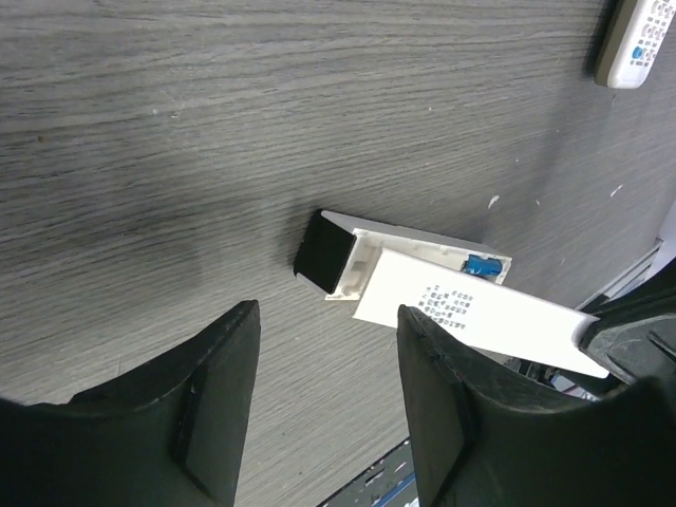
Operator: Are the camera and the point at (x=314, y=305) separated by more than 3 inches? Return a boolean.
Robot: true
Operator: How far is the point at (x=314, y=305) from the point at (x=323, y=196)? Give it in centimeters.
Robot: Estimated: 5.2 centimeters.
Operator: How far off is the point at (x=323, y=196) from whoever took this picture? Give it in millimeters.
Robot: Roughly 177 millimeters from the viewpoint.
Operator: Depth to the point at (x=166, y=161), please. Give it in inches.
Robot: Estimated at 5.1 inches.
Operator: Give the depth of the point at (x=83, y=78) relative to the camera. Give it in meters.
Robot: Depth: 0.107 meters.
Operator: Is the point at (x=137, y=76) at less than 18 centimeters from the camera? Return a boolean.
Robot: true
